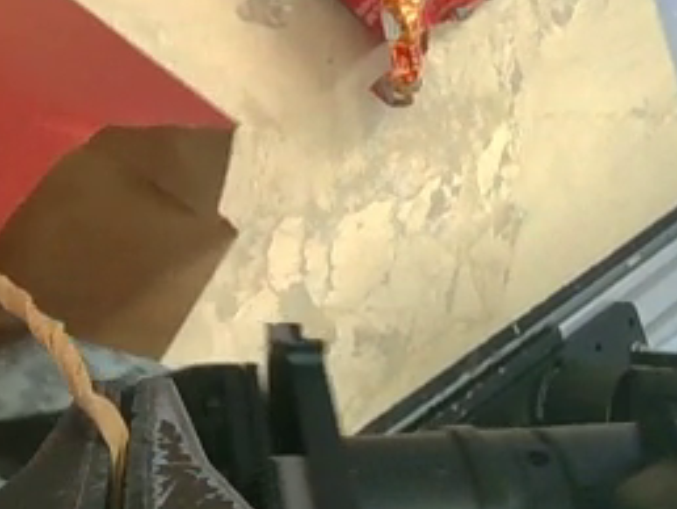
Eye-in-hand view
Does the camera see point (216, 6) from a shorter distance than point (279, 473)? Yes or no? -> No
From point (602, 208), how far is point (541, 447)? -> 50.5 centimeters
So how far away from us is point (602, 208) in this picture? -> 76.0 centimeters
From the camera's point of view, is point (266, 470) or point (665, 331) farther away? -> Point (665, 331)
